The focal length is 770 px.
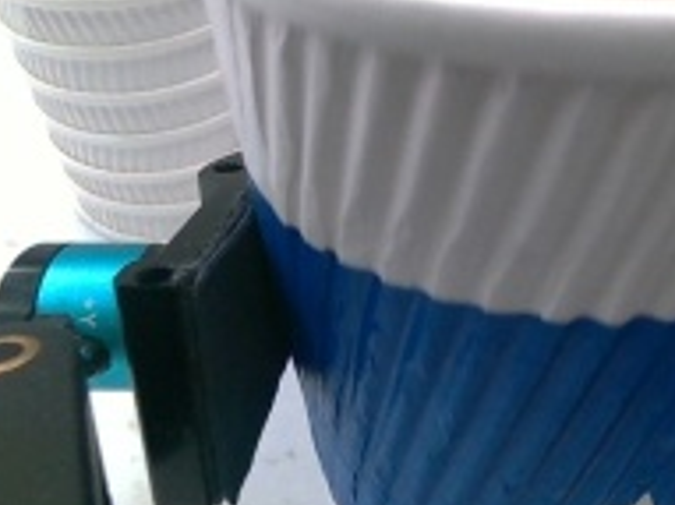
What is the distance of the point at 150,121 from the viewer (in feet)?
0.738

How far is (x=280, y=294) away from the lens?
0.088 meters

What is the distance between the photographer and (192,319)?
7.6 centimetres

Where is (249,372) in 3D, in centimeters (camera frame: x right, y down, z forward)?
(-0.9, 1.3, 8.8)

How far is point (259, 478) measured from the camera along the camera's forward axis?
20.4cm

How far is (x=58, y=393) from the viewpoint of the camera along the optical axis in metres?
0.069

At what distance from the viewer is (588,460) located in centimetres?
6.9

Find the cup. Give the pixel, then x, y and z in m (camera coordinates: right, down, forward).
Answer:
(570, 203), at (0.016, -0.003, 0.051)

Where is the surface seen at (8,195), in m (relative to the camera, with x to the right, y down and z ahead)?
(-0.111, -0.020, 0.286)

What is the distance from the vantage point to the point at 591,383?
62 millimetres

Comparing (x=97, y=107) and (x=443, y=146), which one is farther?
(x=97, y=107)

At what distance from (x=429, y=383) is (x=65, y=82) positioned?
18.2 cm

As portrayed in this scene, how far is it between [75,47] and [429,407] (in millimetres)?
172

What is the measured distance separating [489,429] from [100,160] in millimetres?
194

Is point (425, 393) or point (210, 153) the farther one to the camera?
point (210, 153)

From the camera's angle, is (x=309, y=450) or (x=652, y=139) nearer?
(x=652, y=139)

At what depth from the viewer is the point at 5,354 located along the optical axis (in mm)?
75
